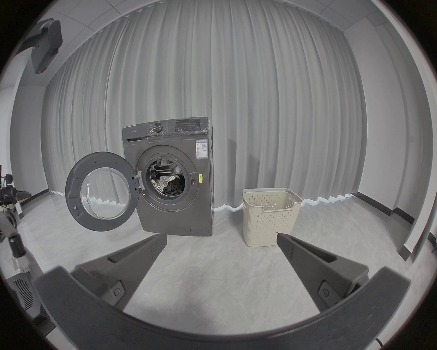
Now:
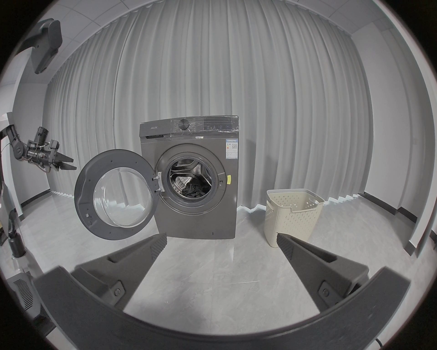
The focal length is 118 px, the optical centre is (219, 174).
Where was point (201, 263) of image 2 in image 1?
[176, 258]
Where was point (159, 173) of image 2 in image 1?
[139, 172]
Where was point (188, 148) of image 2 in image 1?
[162, 149]
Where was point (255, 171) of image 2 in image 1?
[236, 170]
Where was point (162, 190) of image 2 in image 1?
[143, 188]
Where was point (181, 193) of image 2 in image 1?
[161, 191]
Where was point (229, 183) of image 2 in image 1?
[201, 182]
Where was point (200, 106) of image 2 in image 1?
[184, 108]
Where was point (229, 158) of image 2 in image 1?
[199, 158]
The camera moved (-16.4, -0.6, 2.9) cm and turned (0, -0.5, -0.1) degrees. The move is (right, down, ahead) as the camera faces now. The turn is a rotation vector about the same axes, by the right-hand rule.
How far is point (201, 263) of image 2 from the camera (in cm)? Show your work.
Same point in image 1: (176, 258)
Lens distortion: too large to triangulate
Depth by eye ≈ 62.4 cm
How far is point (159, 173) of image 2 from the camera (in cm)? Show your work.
Same point in image 1: (139, 172)
Lens distortion: too large to triangulate
Depth by eye ≈ 68.8 cm
